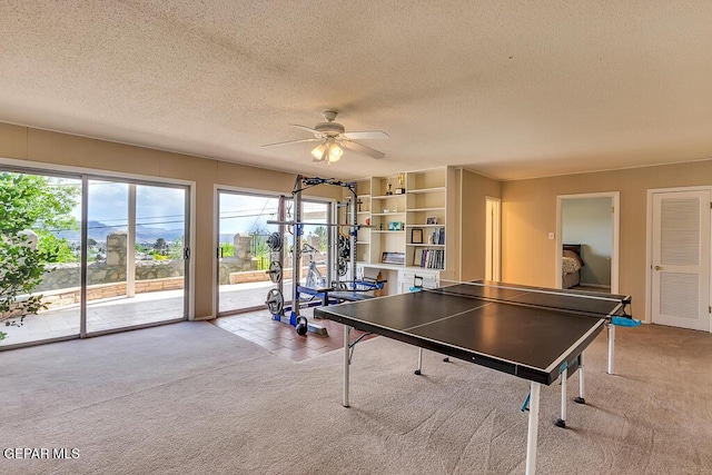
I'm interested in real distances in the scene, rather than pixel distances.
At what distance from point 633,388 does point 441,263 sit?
2959 mm

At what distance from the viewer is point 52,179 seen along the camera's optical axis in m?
3.97

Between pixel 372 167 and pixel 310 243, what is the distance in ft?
6.42

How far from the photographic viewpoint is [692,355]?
148 inches

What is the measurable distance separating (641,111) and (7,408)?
5.60 m

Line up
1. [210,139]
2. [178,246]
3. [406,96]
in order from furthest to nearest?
[178,246] > [210,139] > [406,96]

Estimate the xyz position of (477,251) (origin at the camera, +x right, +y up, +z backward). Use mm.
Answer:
(2179, -259, -6086)

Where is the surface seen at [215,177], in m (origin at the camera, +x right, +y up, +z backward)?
(-2.17, 0.93, -5.25)

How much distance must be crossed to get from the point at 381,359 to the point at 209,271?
3081 millimetres

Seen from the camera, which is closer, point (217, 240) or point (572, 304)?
point (572, 304)

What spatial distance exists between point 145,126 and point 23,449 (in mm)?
2945

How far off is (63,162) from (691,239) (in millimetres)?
8301

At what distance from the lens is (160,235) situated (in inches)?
190

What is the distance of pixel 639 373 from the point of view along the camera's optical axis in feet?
10.6

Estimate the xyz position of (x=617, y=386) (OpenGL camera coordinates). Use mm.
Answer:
(2272, -1293, -2951)

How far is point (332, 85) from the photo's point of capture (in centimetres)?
257

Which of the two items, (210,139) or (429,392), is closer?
(429,392)

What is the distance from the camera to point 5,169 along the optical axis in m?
3.69

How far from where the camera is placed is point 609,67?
7.36 feet

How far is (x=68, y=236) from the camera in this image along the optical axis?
405 centimetres

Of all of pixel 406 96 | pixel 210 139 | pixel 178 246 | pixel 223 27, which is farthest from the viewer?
pixel 178 246

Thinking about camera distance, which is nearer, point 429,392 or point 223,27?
point 223,27

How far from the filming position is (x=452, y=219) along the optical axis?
5.56m
